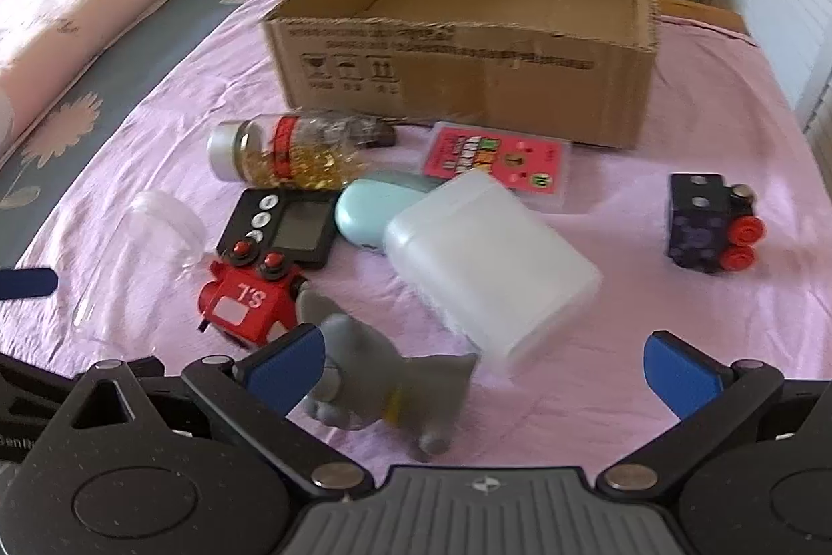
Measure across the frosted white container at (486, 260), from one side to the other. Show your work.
Real size ≈ 6.2 cm
Edge pixels: (441, 315), (533, 212)
Size in the image = √((533 − 441)² + (315 − 212)²) = 138 px
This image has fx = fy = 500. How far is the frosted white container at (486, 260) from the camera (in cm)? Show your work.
Distance from the camera = focal length × real size / size in the image = 500 × 6.2 / 138 = 22.5 cm
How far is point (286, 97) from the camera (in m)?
0.33
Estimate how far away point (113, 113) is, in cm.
49.7
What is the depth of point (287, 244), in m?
0.26
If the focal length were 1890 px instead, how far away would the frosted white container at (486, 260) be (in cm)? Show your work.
Distance from the camera = focal length × real size / size in the image = 1890 × 6.2 / 138 = 84.9 cm
